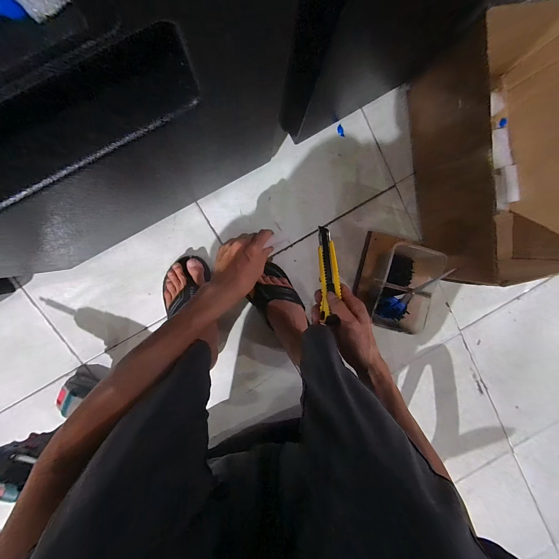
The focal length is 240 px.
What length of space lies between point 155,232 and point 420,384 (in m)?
0.716

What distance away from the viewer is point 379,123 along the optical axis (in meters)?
0.509

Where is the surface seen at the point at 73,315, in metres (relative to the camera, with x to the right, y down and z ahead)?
(-0.438, 0.078, 0.512)

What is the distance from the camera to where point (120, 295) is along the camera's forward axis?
0.520 meters

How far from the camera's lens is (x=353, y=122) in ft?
1.658

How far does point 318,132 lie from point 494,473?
994 millimetres

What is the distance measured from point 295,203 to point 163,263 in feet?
1.027

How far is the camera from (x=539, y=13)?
15.46 inches

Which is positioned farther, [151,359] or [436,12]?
[436,12]

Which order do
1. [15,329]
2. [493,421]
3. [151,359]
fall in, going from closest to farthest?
[151,359] → [15,329] → [493,421]

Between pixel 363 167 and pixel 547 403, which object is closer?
pixel 363 167

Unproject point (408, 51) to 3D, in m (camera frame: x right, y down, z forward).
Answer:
(0.250, -0.443, 0.468)

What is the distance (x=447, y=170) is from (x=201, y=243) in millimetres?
509

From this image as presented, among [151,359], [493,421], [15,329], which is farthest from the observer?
[493,421]

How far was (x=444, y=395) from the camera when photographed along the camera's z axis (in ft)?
2.017

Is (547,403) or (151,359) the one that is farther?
(547,403)

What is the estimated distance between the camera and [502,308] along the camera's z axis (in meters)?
0.599

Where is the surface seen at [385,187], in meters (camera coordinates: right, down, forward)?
(0.236, -0.204, 0.534)

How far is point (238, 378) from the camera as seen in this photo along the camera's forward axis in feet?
1.863

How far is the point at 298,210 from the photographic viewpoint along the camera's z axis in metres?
0.528

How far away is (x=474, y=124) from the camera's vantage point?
38.8 centimetres

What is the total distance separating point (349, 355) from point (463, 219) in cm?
32.5

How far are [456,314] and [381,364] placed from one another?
0.372 metres
